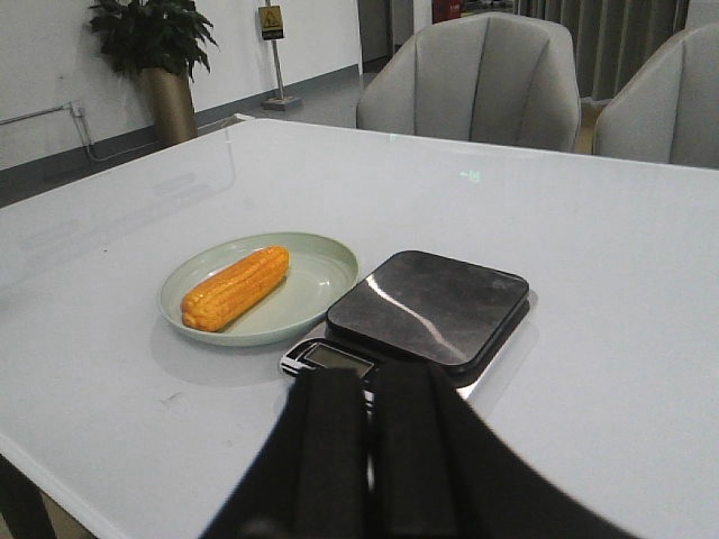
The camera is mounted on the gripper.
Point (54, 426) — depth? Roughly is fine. 43 cm.
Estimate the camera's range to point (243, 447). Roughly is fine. 39 cm.
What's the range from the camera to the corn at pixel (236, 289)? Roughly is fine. 51 cm.
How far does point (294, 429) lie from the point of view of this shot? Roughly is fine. 9 cm.
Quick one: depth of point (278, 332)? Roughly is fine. 47 cm.
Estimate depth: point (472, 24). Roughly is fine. 122 cm.
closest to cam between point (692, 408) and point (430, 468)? Point (430, 468).
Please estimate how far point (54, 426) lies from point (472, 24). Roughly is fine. 112 cm.
